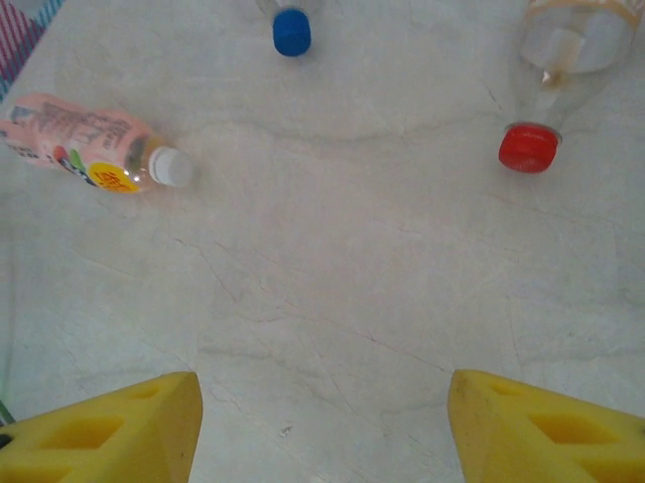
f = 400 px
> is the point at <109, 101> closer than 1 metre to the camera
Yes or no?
Yes.
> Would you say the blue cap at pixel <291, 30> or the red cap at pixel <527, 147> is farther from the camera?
The blue cap.
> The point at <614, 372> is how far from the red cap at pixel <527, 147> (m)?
About 0.139 metres.
